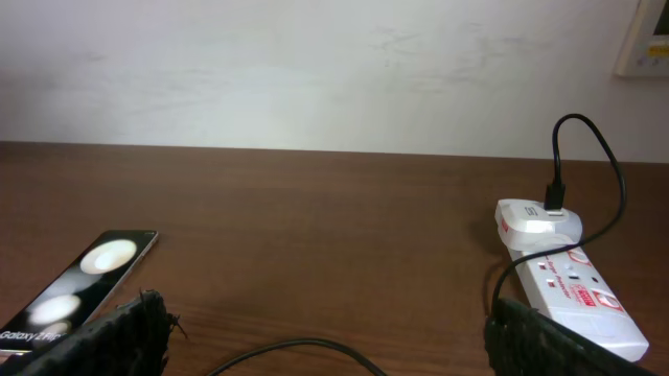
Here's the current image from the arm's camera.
The approach-axis offset between the TCP and the small black rectangular phone is 174 mm.
